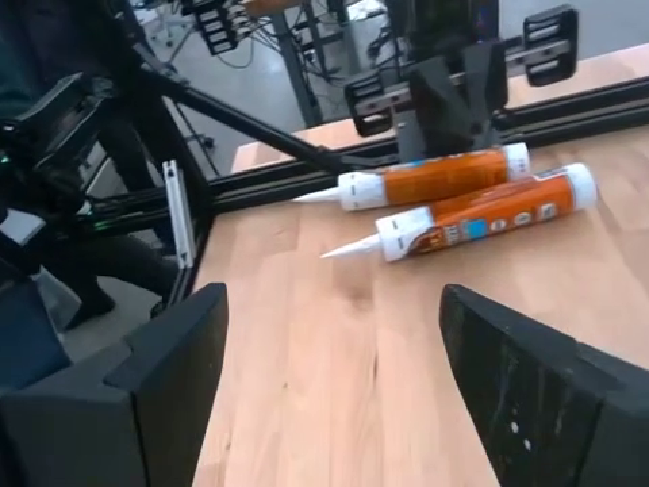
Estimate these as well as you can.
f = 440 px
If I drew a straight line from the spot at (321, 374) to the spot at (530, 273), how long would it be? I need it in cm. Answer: Estimated: 22.6 centimeters.
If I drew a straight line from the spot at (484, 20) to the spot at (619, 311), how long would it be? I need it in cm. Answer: Estimated: 27.0 centimeters.
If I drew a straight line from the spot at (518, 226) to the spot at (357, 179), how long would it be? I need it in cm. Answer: Estimated: 19.1 centimeters.
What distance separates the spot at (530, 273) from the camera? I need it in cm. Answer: 44.2 centimeters or so.
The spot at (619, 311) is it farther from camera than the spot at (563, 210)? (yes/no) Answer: no
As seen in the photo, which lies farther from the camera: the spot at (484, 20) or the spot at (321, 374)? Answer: That would be the spot at (321, 374).
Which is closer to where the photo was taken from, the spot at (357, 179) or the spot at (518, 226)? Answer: That would be the spot at (518, 226).
